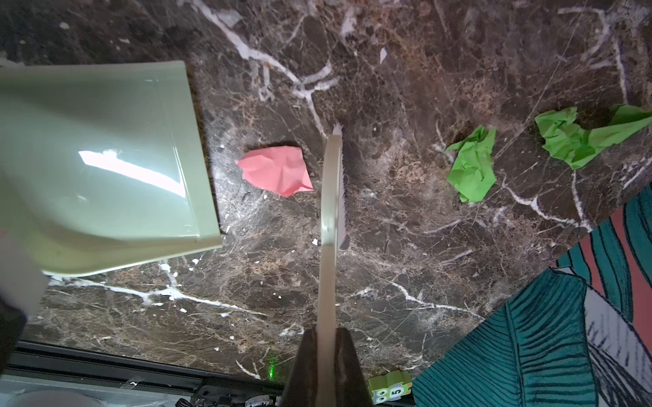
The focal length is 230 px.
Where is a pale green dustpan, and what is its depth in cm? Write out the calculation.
Position in the image: (107, 197)
Opposite edges: (104, 65), (111, 269)
Span in the image = sqrt((111 - 104)^2 + (269 - 65)^2) = 204 px
Real span: about 15.0 cm
Depth = focal length * real span / span in the image = 230 * 15.0 / 204 = 16.9 cm
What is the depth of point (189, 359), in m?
0.283
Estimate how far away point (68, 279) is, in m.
0.205
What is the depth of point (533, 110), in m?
0.204
